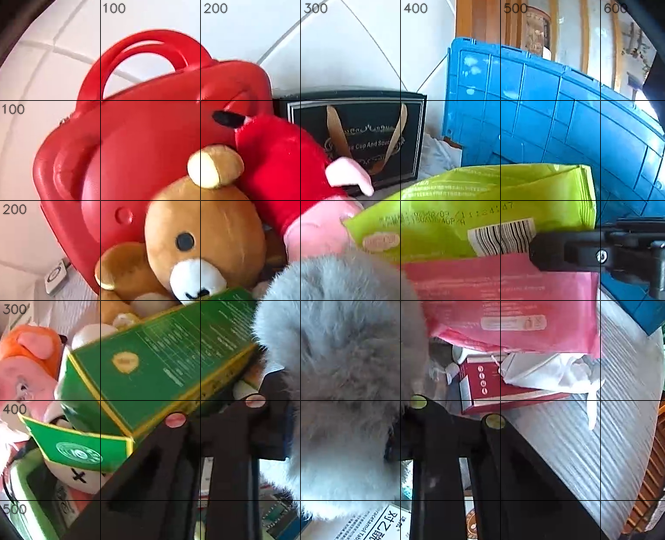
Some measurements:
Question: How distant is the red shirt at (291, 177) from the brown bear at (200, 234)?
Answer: 0.091 m

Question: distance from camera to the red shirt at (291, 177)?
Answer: 0.220 m

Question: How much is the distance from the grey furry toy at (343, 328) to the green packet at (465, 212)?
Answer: 0.092 m

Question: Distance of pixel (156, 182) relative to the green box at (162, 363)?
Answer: 0.179 m

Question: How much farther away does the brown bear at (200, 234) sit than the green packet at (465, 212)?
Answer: 0.056 m

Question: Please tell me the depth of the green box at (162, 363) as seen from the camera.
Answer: 0.102 m

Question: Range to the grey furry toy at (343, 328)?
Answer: 0.081 m

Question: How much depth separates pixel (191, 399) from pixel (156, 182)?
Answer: 0.097 m

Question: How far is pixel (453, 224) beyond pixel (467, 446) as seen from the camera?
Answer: 0.072 m

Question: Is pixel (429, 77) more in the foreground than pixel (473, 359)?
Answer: No

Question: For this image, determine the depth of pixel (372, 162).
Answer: 0.398 m

